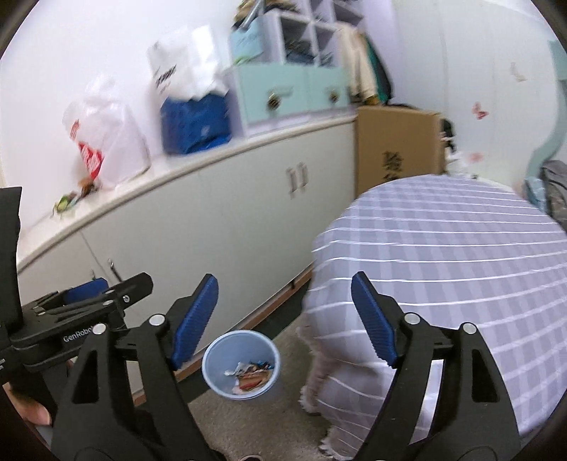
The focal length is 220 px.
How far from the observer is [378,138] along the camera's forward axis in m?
1.018

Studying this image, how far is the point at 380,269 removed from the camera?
24.0 centimetres

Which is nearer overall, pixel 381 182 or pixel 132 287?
pixel 132 287

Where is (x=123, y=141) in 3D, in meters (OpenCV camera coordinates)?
(-0.496, -0.238, 0.502)

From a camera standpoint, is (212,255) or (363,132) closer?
(212,255)

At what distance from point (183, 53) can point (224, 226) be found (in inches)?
25.23

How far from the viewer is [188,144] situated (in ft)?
2.245

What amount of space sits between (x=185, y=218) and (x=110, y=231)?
22.8 centimetres

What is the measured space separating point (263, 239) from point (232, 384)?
60.8 centimetres

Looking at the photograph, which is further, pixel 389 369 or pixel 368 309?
pixel 389 369

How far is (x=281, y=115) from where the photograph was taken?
855 mm

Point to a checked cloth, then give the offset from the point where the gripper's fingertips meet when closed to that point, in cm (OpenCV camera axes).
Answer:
[443,255], offset (21.2, 1.2, 10.6)

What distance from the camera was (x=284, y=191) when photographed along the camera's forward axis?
0.859 metres

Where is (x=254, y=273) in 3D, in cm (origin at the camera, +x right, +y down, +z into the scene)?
(-12.4, 22.3, 87.4)

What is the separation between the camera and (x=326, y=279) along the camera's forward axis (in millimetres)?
258

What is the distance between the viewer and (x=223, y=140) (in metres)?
0.764

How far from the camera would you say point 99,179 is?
1.603 feet

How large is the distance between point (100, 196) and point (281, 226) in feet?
2.275

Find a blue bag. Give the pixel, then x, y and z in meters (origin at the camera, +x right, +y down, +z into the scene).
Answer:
[195, 120], at (-0.309, -0.339, 0.655)
